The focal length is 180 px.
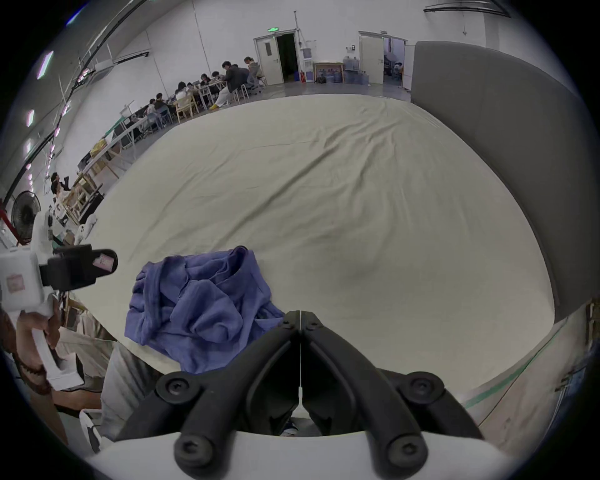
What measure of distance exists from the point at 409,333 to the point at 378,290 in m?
0.08

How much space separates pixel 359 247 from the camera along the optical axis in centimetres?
26.8

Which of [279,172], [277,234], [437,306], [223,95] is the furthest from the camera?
[223,95]

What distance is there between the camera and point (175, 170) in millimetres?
519

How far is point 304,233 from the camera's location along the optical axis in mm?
294

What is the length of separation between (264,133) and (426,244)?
0.61 m

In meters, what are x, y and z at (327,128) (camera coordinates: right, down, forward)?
(0.097, -0.390, 0.537)

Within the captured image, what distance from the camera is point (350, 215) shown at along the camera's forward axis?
30.6cm

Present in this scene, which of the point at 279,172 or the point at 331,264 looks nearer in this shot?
the point at 331,264

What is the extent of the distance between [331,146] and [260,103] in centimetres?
89.6

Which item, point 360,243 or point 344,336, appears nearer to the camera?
point 344,336

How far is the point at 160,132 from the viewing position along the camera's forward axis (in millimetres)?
3805

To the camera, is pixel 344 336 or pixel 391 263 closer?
pixel 344 336

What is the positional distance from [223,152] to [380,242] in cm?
55.9

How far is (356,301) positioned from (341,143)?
43.7 centimetres

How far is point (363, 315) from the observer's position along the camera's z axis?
0.21 metres

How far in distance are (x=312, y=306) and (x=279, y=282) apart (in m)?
0.06

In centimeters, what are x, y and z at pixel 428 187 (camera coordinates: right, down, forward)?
(30.0, -12.4, 33.3)

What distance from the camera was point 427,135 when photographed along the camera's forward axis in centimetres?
49.5

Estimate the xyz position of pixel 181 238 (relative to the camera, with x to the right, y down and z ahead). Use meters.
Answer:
(-0.248, -0.004, 0.321)

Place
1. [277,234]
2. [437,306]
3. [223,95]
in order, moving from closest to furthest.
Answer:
[437,306]
[277,234]
[223,95]

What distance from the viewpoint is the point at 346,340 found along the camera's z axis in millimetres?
197

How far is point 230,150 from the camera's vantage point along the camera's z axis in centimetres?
52.3
